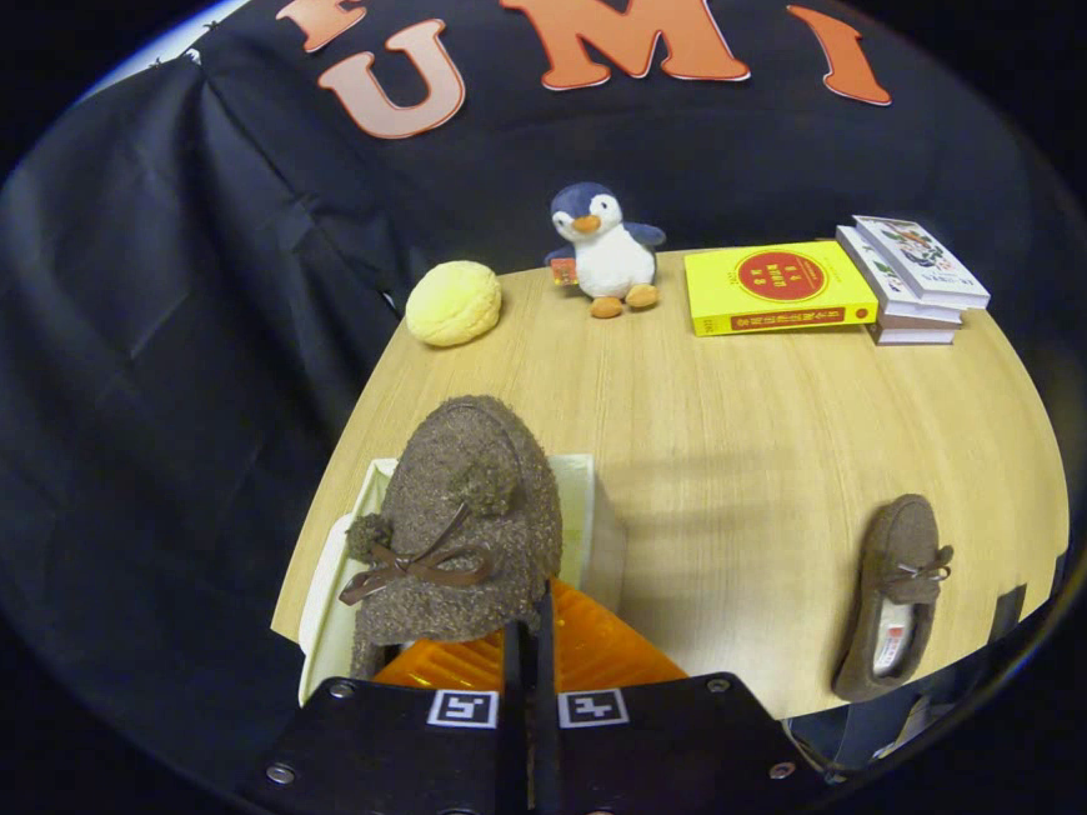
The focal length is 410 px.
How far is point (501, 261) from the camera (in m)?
0.920
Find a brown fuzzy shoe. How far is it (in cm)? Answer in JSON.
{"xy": [465, 513], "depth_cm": 13.3}
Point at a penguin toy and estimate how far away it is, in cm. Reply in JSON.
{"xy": [604, 250], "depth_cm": 54.8}
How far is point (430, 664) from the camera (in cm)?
8.6
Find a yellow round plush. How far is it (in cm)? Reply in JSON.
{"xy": [452, 305], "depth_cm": 60.5}
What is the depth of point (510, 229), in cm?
83.2
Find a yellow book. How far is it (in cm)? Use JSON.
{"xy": [777, 289], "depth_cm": 46.1}
